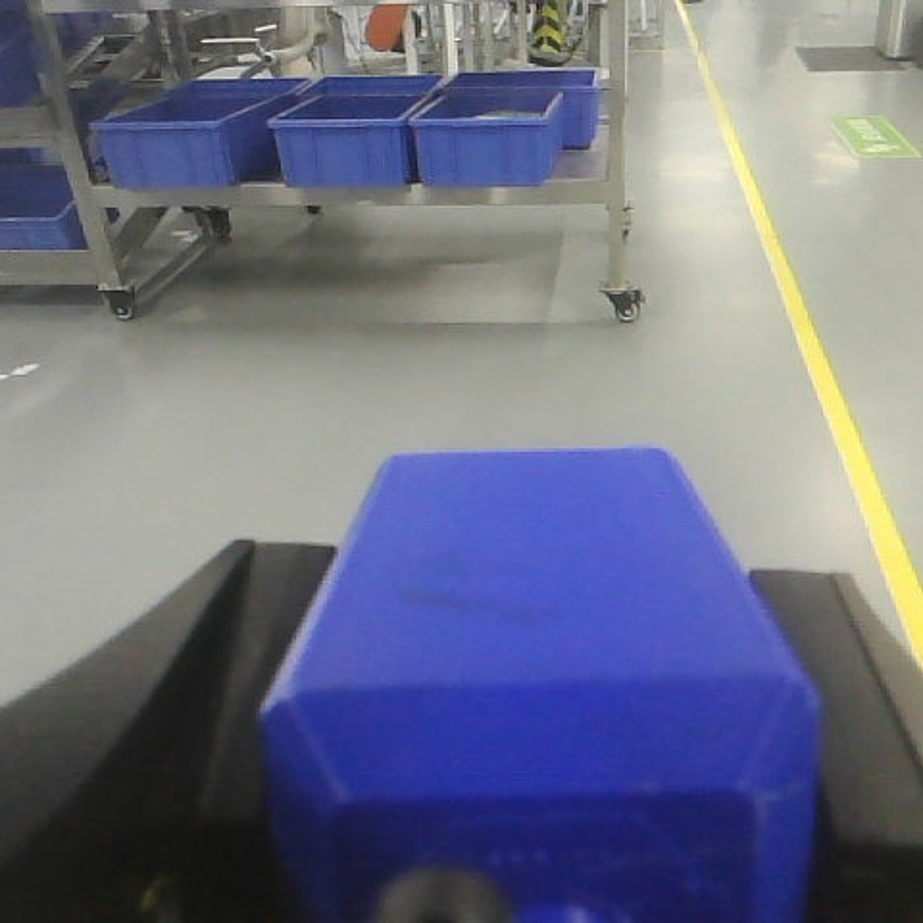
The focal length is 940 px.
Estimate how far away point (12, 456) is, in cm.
218.7
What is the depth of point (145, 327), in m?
2.713
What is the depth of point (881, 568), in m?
1.651
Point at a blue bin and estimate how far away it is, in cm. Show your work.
Position in the image: (539, 691)
Edges: (274, 685), (810, 685)
Apparent span = 810 - 274 = 536 px
Physical span ≈ 4.2 cm
Distance = focal length · physical span / apparent span = 940 · 4.2 / 536 = 7.4 cm
